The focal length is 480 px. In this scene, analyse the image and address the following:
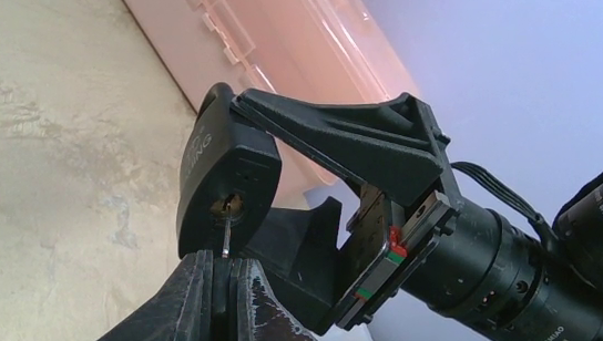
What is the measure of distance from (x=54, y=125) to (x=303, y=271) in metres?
0.33

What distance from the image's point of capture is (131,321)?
3.48 inches

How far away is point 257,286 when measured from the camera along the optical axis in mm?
111

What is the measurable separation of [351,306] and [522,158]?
50.5 centimetres

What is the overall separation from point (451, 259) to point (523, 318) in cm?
4.6

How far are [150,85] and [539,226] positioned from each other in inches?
18.13

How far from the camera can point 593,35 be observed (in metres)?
0.60

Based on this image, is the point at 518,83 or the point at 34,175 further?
the point at 518,83

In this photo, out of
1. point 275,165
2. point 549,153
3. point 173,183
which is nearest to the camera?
point 275,165

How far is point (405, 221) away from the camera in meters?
0.22

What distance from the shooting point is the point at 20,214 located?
36.3cm

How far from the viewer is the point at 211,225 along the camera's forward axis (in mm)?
177

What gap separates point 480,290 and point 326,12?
0.37 metres

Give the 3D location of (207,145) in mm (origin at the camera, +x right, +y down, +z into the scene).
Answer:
(-35, -9, 177)

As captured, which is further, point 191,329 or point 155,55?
point 155,55

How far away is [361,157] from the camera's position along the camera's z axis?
0.19 metres

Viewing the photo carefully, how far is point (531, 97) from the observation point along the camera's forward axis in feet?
2.08

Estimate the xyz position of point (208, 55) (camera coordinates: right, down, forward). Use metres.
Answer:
(-0.112, -0.137, 0.567)

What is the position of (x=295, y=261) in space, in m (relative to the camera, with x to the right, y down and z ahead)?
(-0.003, 0.043, 0.224)

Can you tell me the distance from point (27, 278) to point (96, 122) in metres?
0.19

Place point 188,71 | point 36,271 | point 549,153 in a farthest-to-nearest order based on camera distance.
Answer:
point 549,153, point 188,71, point 36,271

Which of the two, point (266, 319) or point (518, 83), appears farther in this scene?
point (518, 83)

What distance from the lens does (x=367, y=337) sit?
61.4cm
